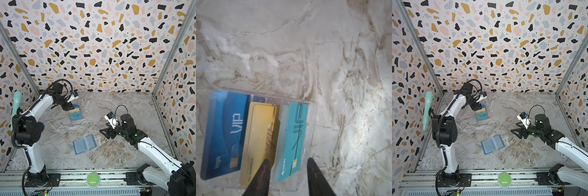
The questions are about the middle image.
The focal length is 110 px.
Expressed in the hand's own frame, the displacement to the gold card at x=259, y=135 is 32 millimetres to the left, 1 millimetre up and 35 millimetres forward.
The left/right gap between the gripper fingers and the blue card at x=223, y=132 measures 67 millimetres to the left.
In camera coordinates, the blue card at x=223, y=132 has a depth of 116 millimetres.
